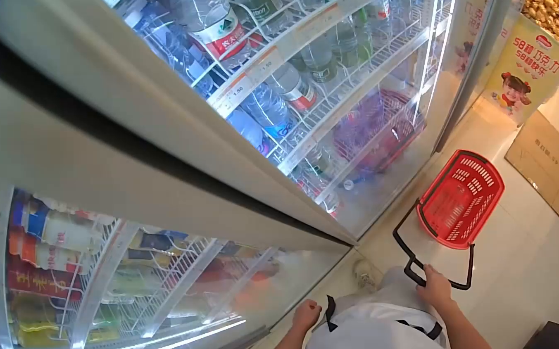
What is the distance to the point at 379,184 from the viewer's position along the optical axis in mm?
1163

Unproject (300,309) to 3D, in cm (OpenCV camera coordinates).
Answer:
(4.9, 40.2, 68.3)

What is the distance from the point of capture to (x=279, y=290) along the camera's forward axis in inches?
42.33

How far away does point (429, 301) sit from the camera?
1.629 feet

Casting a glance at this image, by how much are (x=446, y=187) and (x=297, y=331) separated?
116.5 cm

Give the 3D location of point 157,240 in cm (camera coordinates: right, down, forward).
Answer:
(-30.0, 14.7, 54.5)

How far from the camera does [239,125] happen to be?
1.606 ft

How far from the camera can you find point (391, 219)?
1349mm

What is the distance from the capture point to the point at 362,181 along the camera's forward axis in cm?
108.2

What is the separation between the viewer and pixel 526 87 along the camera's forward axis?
91.7cm

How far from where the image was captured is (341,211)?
3.550ft

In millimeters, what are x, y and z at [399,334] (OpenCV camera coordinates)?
(186, 265, 322)

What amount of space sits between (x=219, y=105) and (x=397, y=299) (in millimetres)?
643

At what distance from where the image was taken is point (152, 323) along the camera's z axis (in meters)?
0.61

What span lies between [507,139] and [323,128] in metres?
1.50
